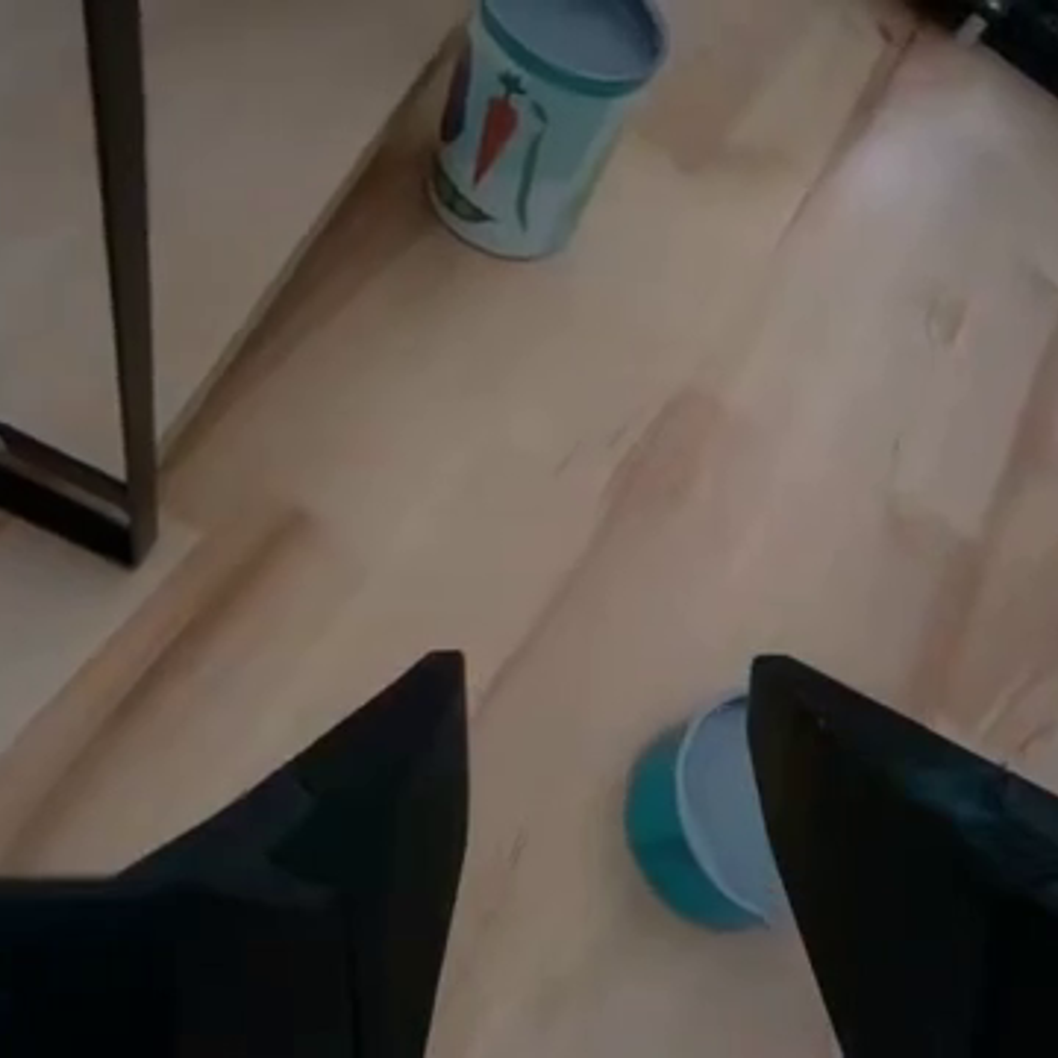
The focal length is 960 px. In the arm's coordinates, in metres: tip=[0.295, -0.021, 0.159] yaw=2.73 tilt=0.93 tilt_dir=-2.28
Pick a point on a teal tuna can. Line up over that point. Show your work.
Teal tuna can: at (695, 812)
Where the gripper would land: (343, 919)
Error right in the image ≈ 0.089 m
Error up in the image ≈ 0.028 m
Image right, in the arm's axes = (cos(yaw), sin(yaw)) = (cos(2.73), sin(2.73)) = (-0.916, 0.400)
Image up, in the arm's axes = (-sin(yaw), cos(yaw)) = (-0.400, -0.916)
Move = error right × image right + error up × image up = 0.089 × (-0.916, 0.400) + 0.028 × (-0.400, -0.916) = (-0.093, 0.010) m
Target = tip + move = (0.295, -0.021) + (-0.093, 0.010) = (0.202, -0.011) m
Distance to move = √((-0.093)² + 0.010²) = 0.094 m
Already lined up (within 0.02 m)? 0.094 ≥ 0.02, so no
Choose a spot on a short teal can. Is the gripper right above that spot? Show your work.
Short teal can: at (559, 60)
Where the gripper would land: (343, 919)
Error right in the image ≈ 0.028 m
Error up in the image ≈ 0.247 m
Image right, in the arm's axes = (cos(yaw), sin(yaw)) = (cos(2.73), sin(2.73)) = (-0.916, 0.400)
Image up, in the arm's axes = (-sin(yaw), cos(yaw)) = (-0.400, -0.916)
Move = error right × image right + error up × image up = 0.028 × (-0.916, 0.400) + 0.247 × (-0.400, -0.916) = (-0.124, -0.215) m
Target = tip + move = (0.295, -0.021) + (-0.124, -0.215) = (0.171, -0.236) m
Distance to move = √((-0.124)² + (-0.215)²) = 0.248 m
Lined up (within 0.02 m)? 0.248 ≥ 0.02, so no
